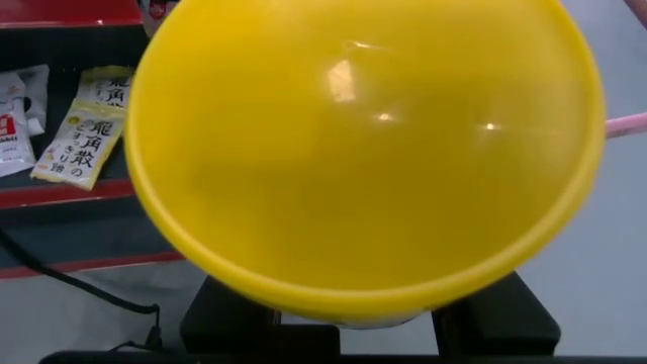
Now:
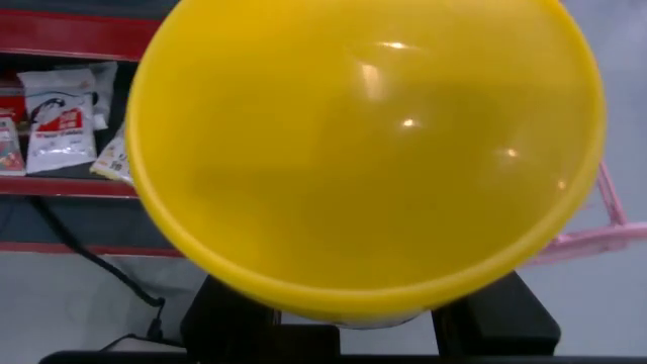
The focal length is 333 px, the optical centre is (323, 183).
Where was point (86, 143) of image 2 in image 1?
[22, 149]
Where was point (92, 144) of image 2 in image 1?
[29, 149]
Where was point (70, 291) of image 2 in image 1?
[39, 315]
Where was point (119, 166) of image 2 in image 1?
[61, 168]
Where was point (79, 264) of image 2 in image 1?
[46, 285]
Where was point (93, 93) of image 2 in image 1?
[25, 98]
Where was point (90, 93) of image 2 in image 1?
[21, 98]
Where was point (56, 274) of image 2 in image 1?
[22, 300]
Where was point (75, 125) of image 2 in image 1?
[7, 132]
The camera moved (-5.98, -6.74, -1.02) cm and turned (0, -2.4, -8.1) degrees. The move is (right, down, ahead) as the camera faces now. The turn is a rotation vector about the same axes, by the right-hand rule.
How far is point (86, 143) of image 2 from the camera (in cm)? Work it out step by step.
Same point in image 1: (22, 149)
Lens distortion: small
Corrected for the turn = (22, 149) rotated by (0, 2.4, 8.1) degrees = (54, 111)
Shift in x = 54 − 86 = -32 px
Pixels from centre = 54 − 323 = -269 px
Depth = (focal length × move right − pixels from centre × move ahead) / shift = (333 × (-5.98) − (-269) × (-1.02)) / (-32) = (-1991.34 − 274.38) / (-32) = -2265.72 / (-32) = 70.8 cm
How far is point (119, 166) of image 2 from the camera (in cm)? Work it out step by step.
Same point in image 1: (61, 168)
Lens distortion: small
Corrected for the turn = (61, 168) rotated by (0, 2.4, 8.1) degrees = (87, 134)
Shift in x = 87 − 119 = -32 px
Pixels from centre = 87 − 323 = -236 px
Depth = (focal length × move right − pixels from centre × move ahead) / shift = (333 × (-5.98) − (-236) × (-1.02)) / (-32) = (-1991.34 − 240.72) / (-32) = -2232.06 / (-32) = 69.8 cm
